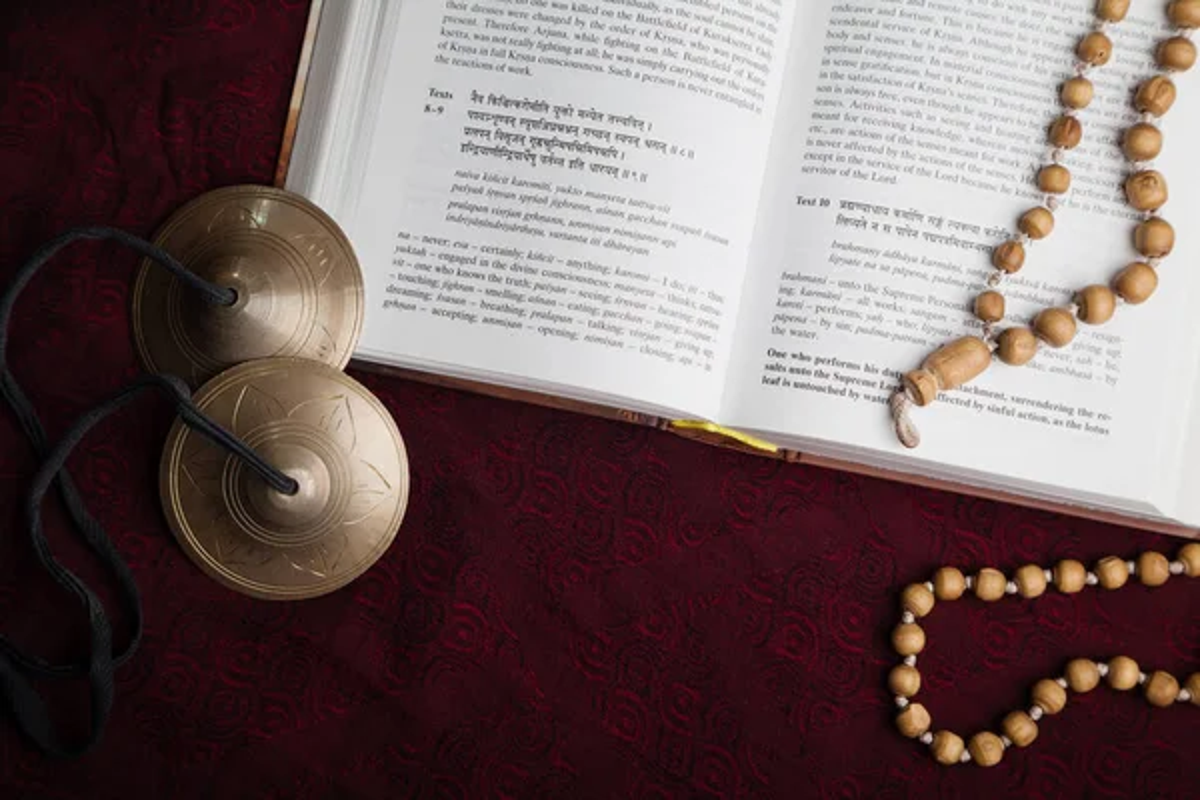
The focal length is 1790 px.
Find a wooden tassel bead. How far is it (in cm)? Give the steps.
Position in the image: (949, 369)
Edges: (909, 393), (987, 345)
Apparent size = sqrt((987 - 909)**2 + (393 - 345)**2) = 92 px
Physical size ~ 2.8 cm
Distance from the camera = focal length * physical size / apparent size = 1790 * 2.8 / 92 = 54.5 cm
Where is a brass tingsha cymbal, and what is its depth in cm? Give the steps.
Position in the image: (307, 453)
Edges: (187, 551), (387, 411)
Apparent size = sqrt((387 - 187)**2 + (551 - 411)**2) = 244 px
Physical size ~ 7.4 cm
Distance from the camera = focal length * physical size / apparent size = 1790 * 7.4 / 244 = 54.3 cm
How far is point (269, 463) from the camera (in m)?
0.536
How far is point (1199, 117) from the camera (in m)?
0.562
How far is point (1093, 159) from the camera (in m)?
0.560
